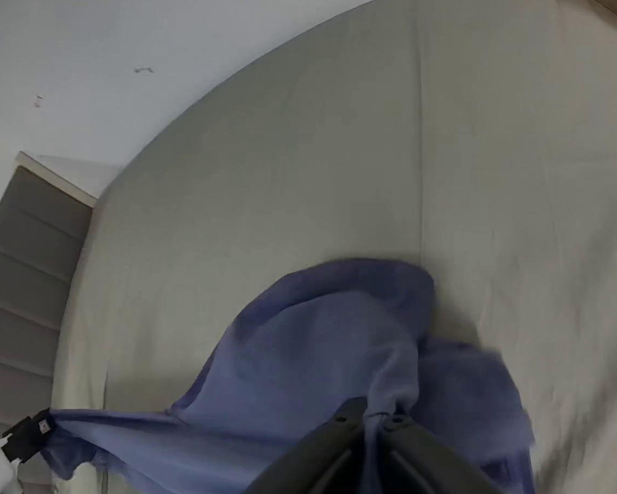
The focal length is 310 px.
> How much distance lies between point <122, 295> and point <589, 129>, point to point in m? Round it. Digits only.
0.68
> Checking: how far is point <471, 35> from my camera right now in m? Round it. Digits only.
0.30
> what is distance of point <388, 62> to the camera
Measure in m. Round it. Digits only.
0.36
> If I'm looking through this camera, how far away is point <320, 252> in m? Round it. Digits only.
0.27
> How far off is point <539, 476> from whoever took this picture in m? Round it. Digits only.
0.11
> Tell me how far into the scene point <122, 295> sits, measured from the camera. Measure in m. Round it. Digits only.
0.50
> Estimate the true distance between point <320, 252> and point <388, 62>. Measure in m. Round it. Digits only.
0.28
